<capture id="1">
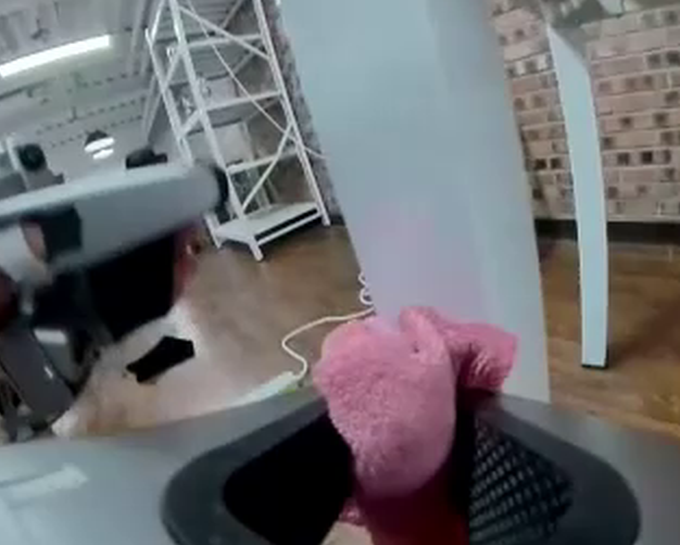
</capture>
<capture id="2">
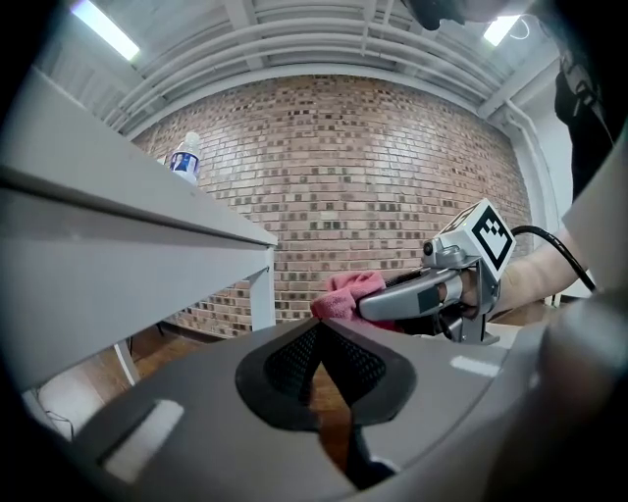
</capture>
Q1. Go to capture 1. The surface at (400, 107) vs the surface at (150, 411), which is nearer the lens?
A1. The surface at (400, 107)

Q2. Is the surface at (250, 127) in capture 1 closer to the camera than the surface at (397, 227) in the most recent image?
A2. No

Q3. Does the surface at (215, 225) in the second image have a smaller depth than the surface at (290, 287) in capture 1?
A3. Yes

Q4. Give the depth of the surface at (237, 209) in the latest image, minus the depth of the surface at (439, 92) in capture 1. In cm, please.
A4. 84.3 cm

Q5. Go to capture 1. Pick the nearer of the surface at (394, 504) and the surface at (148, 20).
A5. The surface at (394, 504)

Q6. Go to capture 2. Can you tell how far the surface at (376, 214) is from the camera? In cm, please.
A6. 89.7 cm

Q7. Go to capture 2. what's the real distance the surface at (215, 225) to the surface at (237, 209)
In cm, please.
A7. 96.7 cm

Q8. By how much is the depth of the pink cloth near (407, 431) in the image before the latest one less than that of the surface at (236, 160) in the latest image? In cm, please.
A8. 83.8 cm

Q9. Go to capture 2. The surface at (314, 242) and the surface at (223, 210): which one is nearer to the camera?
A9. The surface at (223, 210)

